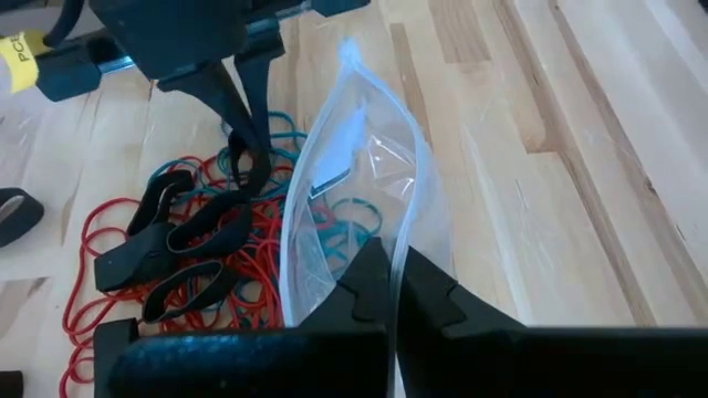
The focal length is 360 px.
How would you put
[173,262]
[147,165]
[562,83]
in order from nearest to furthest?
1. [173,262]
2. [147,165]
3. [562,83]

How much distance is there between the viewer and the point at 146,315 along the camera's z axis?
204mm

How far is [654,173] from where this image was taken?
0.276 m

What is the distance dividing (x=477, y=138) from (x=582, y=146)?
0.084 m

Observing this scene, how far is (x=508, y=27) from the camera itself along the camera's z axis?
346 mm

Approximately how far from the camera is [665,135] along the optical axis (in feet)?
0.955

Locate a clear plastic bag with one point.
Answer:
(347, 155)

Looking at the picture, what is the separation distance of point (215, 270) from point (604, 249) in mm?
262

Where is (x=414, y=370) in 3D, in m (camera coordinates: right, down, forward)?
(0.013, 0.036, 0.074)

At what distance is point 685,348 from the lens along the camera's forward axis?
0.036 metres

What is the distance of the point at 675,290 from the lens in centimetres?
23.8

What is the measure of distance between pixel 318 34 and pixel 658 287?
1.111 ft

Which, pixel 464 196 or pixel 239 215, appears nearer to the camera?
pixel 239 215

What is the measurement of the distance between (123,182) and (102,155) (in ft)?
0.113

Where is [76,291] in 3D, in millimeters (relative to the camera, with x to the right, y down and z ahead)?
(-185, 63, 238)

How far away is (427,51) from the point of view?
0.333 metres

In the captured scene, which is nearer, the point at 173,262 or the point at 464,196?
the point at 173,262

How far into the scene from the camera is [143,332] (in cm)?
22.4
